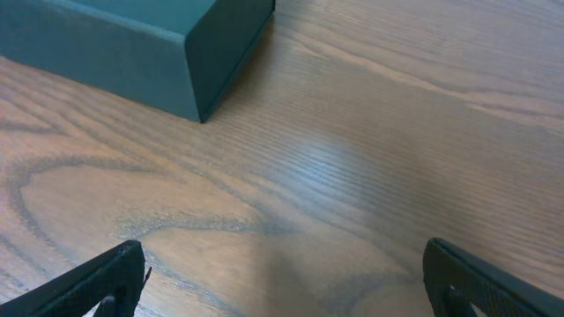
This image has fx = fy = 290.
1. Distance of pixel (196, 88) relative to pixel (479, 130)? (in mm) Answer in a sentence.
Measured point to point, pixel (479, 130) and pixel (196, 88) are 249 millimeters apart.
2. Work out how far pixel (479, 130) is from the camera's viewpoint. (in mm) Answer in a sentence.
In this image, the depth of pixel (479, 130) is roughly 258 millimeters.
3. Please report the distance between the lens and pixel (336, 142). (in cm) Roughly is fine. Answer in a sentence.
The distance between the lens and pixel (336, 142) is 24 centimeters.
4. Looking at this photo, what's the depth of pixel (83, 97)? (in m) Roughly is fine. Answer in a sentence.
In this image, the depth of pixel (83, 97) is roughly 0.24 meters.
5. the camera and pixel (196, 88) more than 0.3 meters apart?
nope
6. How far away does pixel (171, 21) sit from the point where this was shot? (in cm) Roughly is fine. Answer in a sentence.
The estimated depth of pixel (171, 21) from the camera is 17 centimeters.
